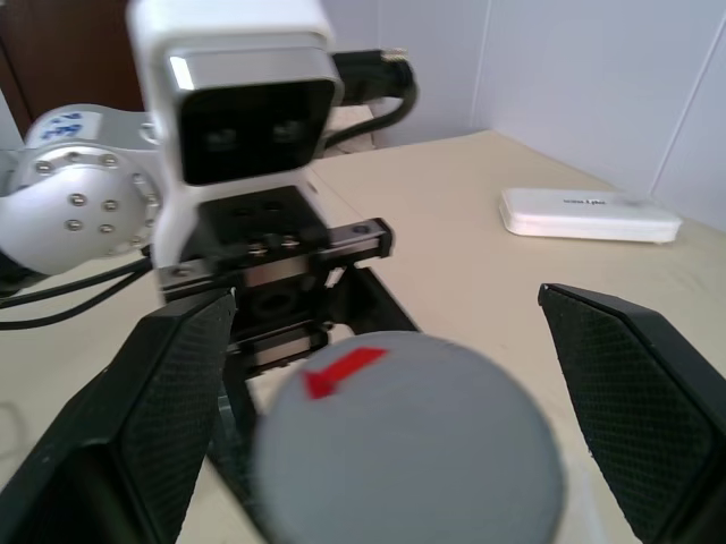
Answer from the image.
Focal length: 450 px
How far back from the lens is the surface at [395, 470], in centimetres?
7.1 centimetres

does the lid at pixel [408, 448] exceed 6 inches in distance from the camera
No

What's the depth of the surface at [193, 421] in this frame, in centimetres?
7.3 centimetres

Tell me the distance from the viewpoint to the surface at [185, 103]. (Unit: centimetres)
9.7 centimetres

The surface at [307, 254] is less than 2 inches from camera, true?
No

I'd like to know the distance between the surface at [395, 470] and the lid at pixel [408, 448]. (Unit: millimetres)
5 millimetres

